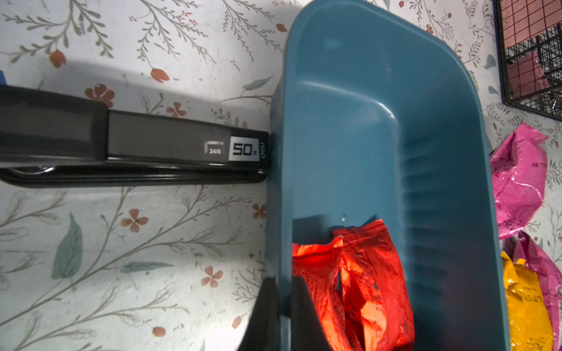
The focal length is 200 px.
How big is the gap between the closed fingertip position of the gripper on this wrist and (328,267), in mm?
47

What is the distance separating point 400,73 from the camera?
16.6cm

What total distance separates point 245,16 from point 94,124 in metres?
0.143

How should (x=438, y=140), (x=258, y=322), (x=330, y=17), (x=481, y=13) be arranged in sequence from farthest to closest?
1. (x=481, y=13)
2. (x=438, y=140)
3. (x=330, y=17)
4. (x=258, y=322)

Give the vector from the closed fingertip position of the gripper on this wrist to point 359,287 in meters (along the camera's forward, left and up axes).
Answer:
(0.041, -0.054, -0.022)

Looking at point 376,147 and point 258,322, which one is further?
point 376,147

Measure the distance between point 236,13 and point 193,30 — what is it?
3.9 cm

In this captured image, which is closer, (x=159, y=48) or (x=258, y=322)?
(x=258, y=322)

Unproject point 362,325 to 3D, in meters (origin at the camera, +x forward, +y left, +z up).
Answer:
(0.130, -0.054, -0.093)

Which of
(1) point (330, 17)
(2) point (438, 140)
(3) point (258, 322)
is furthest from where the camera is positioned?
(2) point (438, 140)

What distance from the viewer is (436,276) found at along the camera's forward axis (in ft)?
0.549

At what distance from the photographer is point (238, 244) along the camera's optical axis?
0.483 ft

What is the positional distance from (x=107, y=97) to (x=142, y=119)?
6.4 cm

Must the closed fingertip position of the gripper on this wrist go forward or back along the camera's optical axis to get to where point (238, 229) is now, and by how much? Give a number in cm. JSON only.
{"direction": "forward", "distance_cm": 5.3}

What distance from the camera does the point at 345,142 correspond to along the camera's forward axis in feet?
0.588

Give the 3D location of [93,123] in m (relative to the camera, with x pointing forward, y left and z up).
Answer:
(0.084, 0.080, 0.021)

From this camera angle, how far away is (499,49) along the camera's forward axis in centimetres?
27.9

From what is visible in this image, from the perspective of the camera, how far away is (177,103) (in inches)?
5.62

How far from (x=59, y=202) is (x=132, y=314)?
3.06 inches

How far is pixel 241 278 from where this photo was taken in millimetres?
146

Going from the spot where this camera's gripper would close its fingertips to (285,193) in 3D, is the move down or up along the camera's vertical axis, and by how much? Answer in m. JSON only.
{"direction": "up", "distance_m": 0.043}

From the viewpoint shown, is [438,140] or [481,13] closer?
[438,140]

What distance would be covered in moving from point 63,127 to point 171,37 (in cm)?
10.4

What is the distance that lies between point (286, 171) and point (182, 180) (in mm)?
85

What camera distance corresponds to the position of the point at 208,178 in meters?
0.139

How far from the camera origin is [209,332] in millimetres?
136

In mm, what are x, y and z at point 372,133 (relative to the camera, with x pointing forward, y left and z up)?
(190, -89, 38)
